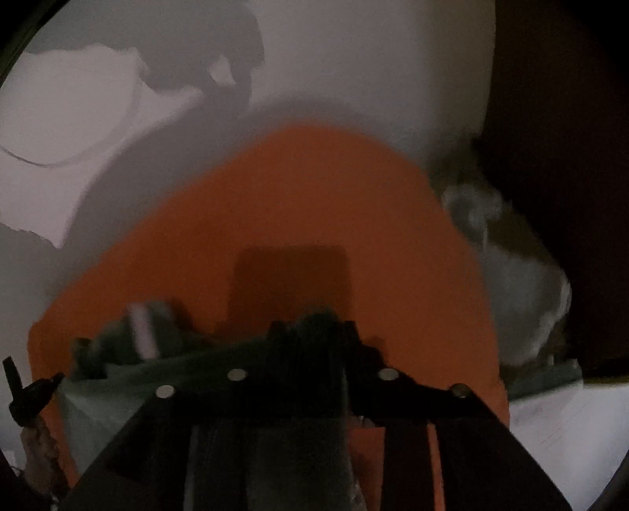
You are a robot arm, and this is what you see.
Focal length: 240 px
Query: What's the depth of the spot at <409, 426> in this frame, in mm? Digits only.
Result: 55
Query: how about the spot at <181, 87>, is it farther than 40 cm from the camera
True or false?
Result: False
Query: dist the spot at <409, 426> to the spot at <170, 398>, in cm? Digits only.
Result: 7.8
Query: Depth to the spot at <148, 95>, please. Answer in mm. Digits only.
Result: 169
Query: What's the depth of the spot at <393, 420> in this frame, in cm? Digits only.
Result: 5.8
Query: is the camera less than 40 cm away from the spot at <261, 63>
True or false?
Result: True
